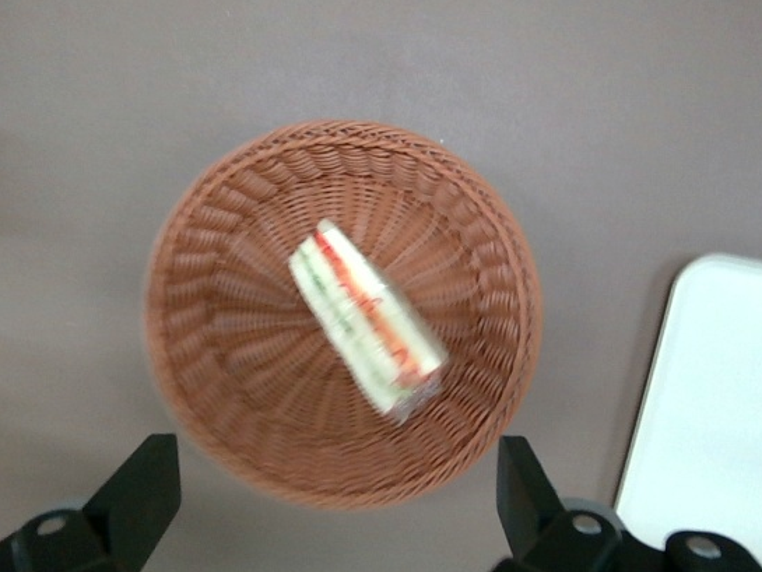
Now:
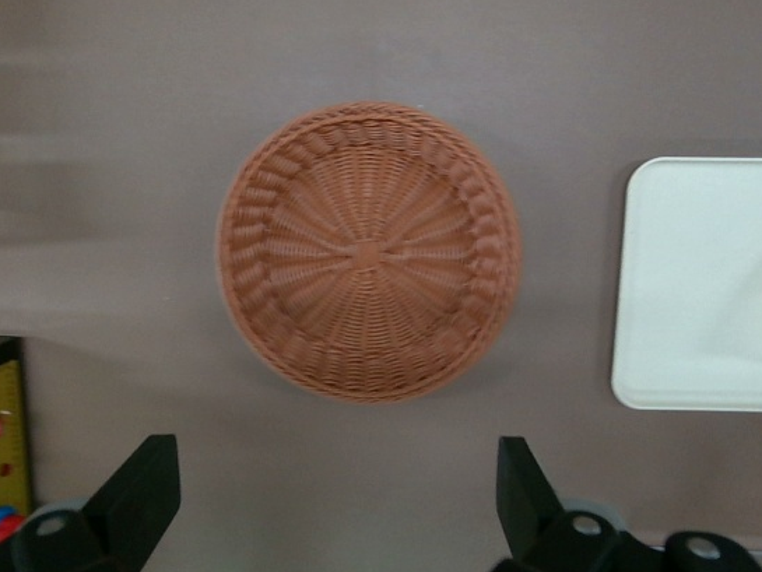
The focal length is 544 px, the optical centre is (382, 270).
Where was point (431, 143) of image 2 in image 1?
[450, 191]
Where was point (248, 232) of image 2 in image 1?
[194, 262]
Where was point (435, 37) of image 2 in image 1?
[474, 59]
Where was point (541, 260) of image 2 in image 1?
[556, 355]
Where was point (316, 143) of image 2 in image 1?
[304, 164]
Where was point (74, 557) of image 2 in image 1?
on the gripper
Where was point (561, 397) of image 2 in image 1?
hidden
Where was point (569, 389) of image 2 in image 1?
hidden
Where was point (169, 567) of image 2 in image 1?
out of view
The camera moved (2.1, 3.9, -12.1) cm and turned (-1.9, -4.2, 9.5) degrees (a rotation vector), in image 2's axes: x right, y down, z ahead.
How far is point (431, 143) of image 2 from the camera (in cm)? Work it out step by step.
Match in image 1: (450, 191)
Lens distortion: small
With the camera's turn undone = (450, 191) rotated by (1.9, 4.2, -9.5) degrees = (475, 158)
Parallax in x = 475 − 431 = 44 px
Pixels from centre = 475 − 382 = 93 px
Depth = (focal length × move right − pixels from centre × move ahead) ÷ parallax = (544 × 2.1 − 93 × (-12.1)) ÷ 44 = (1142.4 − (-1125.3)) ÷ 44 = 2267.7 ÷ 44 = 51.5 cm
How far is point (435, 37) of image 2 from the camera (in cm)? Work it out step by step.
Match in image 1: (474, 59)
Lens distortion: small
With the camera's turn undone = (474, 59) rotated by (1.9, 4.2, -9.5) degrees = (478, 19)
Parallax in x = 478 − 435 = 43 px
Pixels from centre = 478 − 382 = 96 px
Depth = (focal length × move right − pixels from centre × move ahead) ÷ parallax = (544 × 2.1 − 96 × (-12.1)) ÷ 43 = (1142.4 − (-1161.6)) ÷ 43 = 2304 ÷ 43 = 53.6 cm
